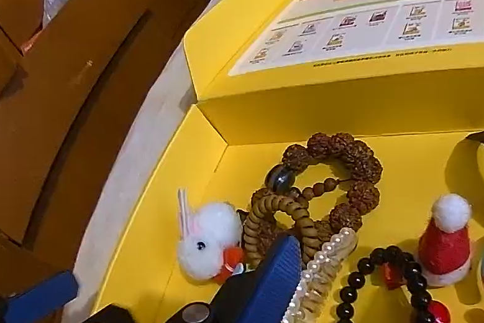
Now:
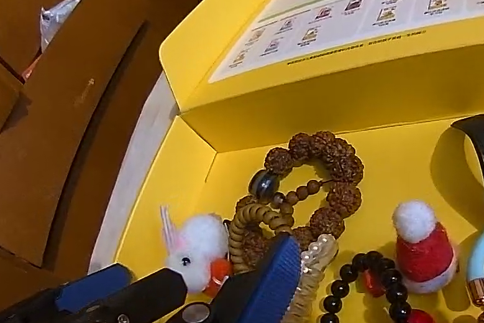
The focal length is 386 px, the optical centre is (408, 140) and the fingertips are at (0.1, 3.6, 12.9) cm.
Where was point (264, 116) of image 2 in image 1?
[281, 113]
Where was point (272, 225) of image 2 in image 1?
[295, 215]
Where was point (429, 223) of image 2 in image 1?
[464, 215]
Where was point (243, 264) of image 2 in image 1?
[257, 253]
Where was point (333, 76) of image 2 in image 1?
[359, 82]
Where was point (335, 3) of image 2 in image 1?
[359, 13]
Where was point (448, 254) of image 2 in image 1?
[466, 250]
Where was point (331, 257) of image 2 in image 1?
[350, 250]
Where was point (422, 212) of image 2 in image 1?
[460, 204]
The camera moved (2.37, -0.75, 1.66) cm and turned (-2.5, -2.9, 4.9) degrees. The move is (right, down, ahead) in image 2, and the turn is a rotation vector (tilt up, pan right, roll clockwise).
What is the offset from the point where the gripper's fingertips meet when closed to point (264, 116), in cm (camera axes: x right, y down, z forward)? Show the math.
In image 1: (281, 113)
Lens distortion: too large to triangulate
Depth by eye ≈ 26.5 cm
Right of the camera ≈ -10.4 cm
Down from the camera ≈ -1.8 cm
Offset = (right, down, depth) - fingertips = (-10.4, -1.8, 26.5) - (0.1, 3.6, 12.9) = (-10.5, -5.4, 13.6) cm
Between the fingers? no
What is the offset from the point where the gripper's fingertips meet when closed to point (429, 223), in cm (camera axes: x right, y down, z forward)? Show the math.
In image 1: (464, 215)
Lens distortion: small
Corrected for the turn = (464, 215) rotated by (2.5, 2.9, -4.9) degrees = (489, 192)
Disparity in x = 489 - 429 = 60 px
Pixels from centre = 489 - 408 = 81 px
Depth = (focal length · move right - pixels from centre · move ahead) / disparity = (386 · 2.37 - 81 · 1.66) / 60 = (914.82 - 134.46) / 60 = 780.36 / 60 = 13.0 cm
Right of the camera = (x - centre x) · depth / focal length = (429 - 408) · 13.0 / 386 = 0.7 cm
Down from the camera = (y - centre y) · depth / focal length = (223 - 140) · 13.0 / 386 = 2.8 cm
Offset = (right, down, depth) - fingertips = (0.7, 2.8, 13.0) - (0.1, 3.6, 12.9) = (0.6, -0.8, 0.1) cm
Between the fingers? yes
